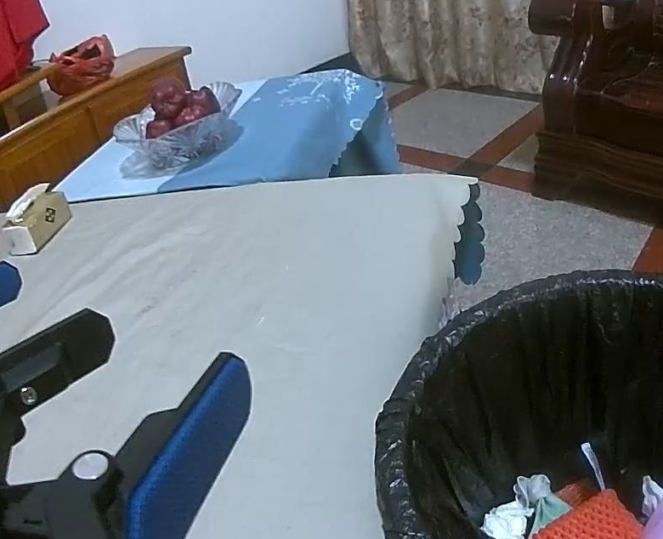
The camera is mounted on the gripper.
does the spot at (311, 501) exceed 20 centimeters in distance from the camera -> yep
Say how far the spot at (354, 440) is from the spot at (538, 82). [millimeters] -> roughly 2180 millimeters
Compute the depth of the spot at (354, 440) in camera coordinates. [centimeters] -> roughly 39.8 centimeters
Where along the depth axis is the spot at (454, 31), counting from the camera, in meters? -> roughly 2.248 meters
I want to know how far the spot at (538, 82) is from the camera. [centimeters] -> roughly 212.1 centimeters
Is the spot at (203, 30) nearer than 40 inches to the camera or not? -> nope
